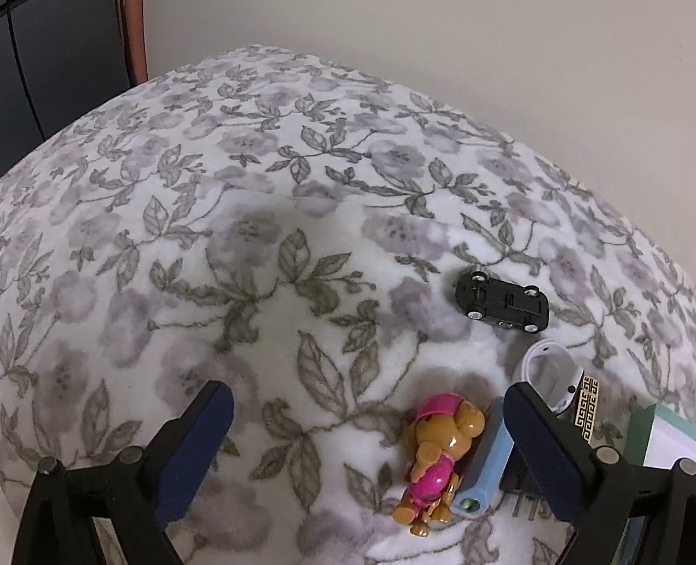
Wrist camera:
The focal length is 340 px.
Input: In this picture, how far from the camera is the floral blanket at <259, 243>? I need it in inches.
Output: 10.1 in from the camera.
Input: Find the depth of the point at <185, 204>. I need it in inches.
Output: Approximately 10.9 in.
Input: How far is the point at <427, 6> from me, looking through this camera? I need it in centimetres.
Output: It's roughly 37.0 cm from the lens.
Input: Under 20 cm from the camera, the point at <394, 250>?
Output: No
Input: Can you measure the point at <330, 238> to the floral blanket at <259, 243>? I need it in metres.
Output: It comes to 0.056 m.
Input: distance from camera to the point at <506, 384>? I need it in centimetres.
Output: Looks like 20.6 cm.
